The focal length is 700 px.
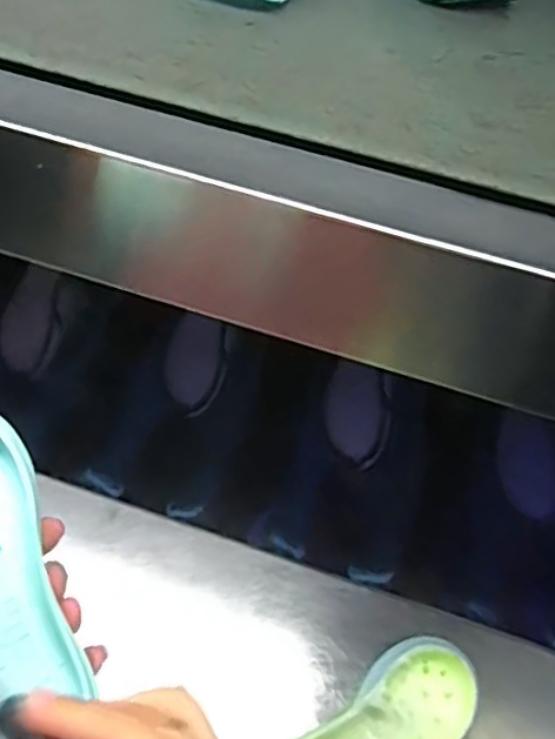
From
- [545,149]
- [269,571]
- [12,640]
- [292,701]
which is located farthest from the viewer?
[269,571]

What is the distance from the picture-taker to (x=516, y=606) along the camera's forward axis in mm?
725

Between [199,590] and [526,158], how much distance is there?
0.450 metres

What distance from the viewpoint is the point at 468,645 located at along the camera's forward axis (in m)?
0.637

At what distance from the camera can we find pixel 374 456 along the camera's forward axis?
77.0 cm

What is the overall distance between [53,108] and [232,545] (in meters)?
0.442

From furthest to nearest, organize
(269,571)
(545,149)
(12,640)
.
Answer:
1. (269,571)
2. (545,149)
3. (12,640)

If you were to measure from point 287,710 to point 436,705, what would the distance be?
117 mm

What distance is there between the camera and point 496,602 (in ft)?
2.387

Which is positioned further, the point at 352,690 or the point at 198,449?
the point at 198,449

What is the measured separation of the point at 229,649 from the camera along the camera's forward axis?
610mm

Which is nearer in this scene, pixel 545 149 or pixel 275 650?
pixel 545 149

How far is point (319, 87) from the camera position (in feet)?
1.215

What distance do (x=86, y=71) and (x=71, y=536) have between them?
422 mm

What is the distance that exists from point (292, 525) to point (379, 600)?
0.405 ft

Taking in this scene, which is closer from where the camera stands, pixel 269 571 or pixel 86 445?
pixel 269 571

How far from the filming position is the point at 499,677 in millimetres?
624

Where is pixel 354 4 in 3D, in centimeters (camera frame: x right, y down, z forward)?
(5.1, -24.1, 43.8)

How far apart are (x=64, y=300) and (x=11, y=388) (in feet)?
0.373

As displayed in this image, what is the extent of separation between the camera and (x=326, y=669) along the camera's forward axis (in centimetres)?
60.8

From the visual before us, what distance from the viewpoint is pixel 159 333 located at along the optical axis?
0.788 metres

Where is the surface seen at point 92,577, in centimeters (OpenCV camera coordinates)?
(-16.1, 17.7, 61.8)

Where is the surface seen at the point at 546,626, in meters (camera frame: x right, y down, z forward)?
(0.251, 0.239, 0.715)
